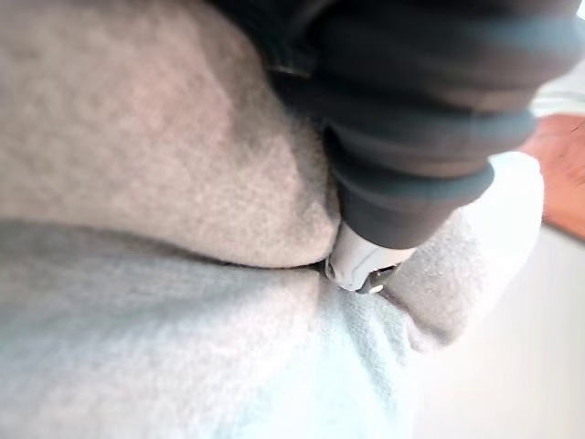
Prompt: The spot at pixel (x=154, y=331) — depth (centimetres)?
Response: 6.5 cm

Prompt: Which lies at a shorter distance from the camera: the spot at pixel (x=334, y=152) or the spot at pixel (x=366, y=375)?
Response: The spot at pixel (x=334, y=152)

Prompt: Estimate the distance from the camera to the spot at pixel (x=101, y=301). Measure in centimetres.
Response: 6.4 cm

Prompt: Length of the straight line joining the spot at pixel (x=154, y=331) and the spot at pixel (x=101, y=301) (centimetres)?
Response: 1.4 cm

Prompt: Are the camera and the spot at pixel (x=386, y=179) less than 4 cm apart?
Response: No

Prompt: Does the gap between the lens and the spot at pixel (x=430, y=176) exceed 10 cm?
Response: No

